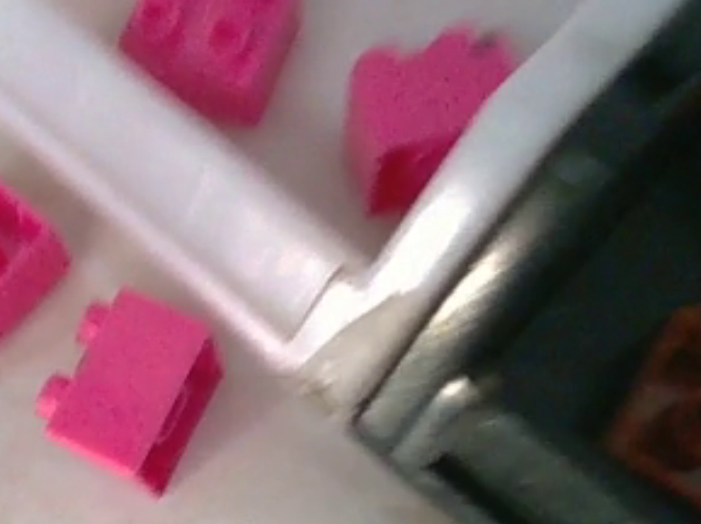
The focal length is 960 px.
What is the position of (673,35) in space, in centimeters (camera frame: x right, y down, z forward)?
(4.5, -3.1, 14.4)

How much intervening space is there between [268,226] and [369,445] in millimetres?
43

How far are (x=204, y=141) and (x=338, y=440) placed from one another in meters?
0.068

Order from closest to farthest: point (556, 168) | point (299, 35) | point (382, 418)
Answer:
point (556, 168)
point (382, 418)
point (299, 35)

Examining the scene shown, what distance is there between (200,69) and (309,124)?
0.031 metres

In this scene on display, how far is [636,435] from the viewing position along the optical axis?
7.07 inches

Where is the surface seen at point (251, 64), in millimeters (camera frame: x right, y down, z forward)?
(-22, -42, 206)

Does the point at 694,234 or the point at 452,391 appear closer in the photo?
the point at 452,391

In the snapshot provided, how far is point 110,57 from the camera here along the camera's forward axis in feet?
0.591

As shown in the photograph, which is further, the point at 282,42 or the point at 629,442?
the point at 282,42

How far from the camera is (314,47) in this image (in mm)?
231

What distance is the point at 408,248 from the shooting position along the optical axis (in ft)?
0.503

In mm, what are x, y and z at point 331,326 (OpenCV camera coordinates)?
(-4, 11, 165)

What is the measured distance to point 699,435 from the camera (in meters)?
0.179

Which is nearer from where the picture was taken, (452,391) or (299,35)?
(452,391)

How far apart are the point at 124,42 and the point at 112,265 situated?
4.9 centimetres

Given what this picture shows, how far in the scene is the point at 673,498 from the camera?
0.576 ft

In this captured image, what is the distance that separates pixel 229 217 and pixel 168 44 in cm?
5.2

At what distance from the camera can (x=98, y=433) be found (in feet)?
0.545

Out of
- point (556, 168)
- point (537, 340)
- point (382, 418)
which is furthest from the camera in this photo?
point (537, 340)

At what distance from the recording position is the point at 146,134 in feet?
0.583

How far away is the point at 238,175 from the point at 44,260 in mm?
51

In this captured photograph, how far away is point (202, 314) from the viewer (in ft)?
0.679
